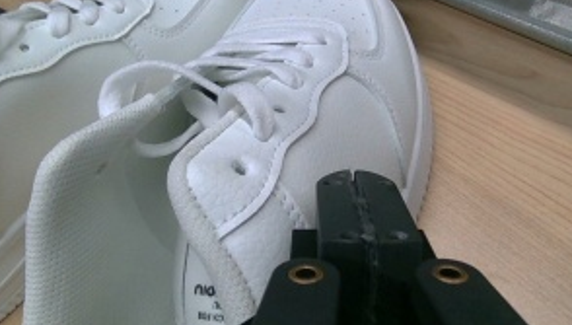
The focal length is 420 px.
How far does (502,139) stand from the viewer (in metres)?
0.190

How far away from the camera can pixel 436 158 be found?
0.196 meters

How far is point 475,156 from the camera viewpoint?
7.48 inches

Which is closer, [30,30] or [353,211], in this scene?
[353,211]

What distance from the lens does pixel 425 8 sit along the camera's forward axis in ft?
0.836

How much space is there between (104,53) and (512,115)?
19.7 centimetres

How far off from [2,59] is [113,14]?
53 mm

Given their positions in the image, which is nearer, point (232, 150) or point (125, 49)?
point (232, 150)

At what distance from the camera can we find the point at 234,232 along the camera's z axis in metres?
0.095

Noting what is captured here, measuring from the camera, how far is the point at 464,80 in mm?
216

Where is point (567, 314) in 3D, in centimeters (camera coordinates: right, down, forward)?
(10.2, 5.5, 14.3)

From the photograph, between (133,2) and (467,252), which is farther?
(133,2)

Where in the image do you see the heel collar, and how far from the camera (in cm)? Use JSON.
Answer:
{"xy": [201, 234], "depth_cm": 9.4}

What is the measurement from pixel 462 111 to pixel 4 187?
21.7cm

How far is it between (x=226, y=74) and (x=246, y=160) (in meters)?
0.052

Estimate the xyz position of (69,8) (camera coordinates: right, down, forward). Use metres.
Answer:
(-0.107, -0.076, 0.222)

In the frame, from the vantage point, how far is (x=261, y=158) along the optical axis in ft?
0.364

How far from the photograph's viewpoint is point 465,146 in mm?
195
